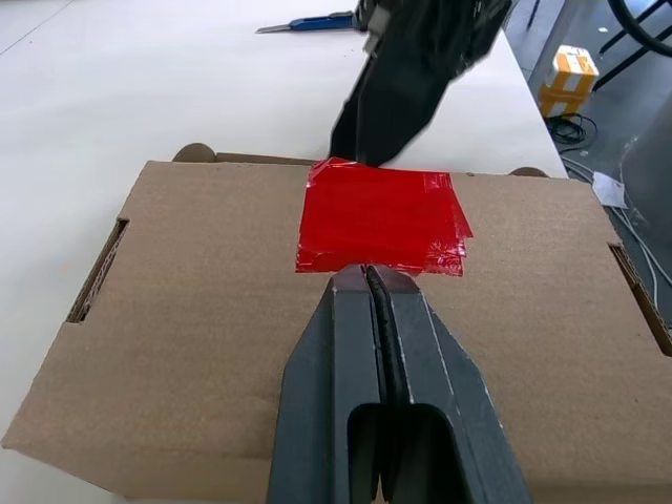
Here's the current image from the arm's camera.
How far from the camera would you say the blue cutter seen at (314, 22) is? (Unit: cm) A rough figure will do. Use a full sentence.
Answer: From where the picture was taken, the blue cutter seen at (314, 22) is about 35 centimetres away.
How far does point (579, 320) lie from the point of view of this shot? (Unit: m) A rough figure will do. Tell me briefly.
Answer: The camera is separated from point (579, 320) by 0.11 metres.
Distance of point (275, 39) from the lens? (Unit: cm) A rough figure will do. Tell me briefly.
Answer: The range from the camera to point (275, 39) is 34 centimetres.
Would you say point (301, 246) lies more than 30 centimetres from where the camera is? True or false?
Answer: false
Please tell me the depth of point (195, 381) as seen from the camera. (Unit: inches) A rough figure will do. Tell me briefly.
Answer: Measured from the camera, point (195, 381) is 4 inches away.
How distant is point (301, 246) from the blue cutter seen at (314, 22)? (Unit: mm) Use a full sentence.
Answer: Between the blue cutter seen at (314, 22) and point (301, 246), the distance is 304 millimetres.
